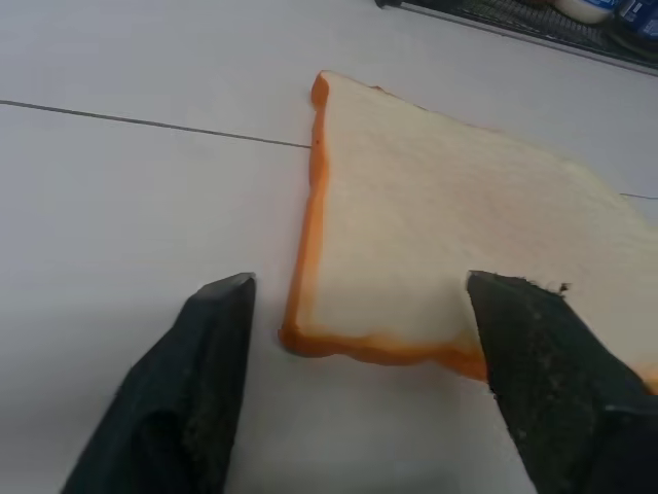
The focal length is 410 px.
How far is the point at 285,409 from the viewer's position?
0.093m

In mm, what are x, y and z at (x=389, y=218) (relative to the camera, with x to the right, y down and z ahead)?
(19, -10, 126)

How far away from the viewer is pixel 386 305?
0.348 ft

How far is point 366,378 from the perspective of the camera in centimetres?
10.3

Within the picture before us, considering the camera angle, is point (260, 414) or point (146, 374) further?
point (260, 414)

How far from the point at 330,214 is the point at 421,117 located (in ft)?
0.279

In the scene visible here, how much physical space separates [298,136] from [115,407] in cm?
11.7

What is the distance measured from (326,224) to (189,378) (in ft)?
0.212

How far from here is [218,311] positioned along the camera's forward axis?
74 millimetres

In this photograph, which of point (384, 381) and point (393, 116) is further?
point (393, 116)

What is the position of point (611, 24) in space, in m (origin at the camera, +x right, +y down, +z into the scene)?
(0.299, -0.240, 0.423)

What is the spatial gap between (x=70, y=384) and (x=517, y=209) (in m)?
0.157

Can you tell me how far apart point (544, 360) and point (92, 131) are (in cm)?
14.0

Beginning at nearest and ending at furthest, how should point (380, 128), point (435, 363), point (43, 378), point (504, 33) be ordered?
point (43, 378) < point (435, 363) < point (380, 128) < point (504, 33)

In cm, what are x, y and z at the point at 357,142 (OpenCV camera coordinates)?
(1.1, -4.0, 15.0)

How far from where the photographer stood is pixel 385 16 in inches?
10.28

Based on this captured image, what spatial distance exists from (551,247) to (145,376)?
14.6 cm

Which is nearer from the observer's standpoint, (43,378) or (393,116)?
(43,378)

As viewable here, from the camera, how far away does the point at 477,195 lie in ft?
0.509

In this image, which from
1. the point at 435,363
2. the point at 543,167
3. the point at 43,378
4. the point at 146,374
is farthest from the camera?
the point at 543,167

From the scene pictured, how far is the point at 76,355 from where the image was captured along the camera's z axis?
8.8 centimetres

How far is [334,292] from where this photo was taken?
0.339 ft

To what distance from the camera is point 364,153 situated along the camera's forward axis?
0.147 metres
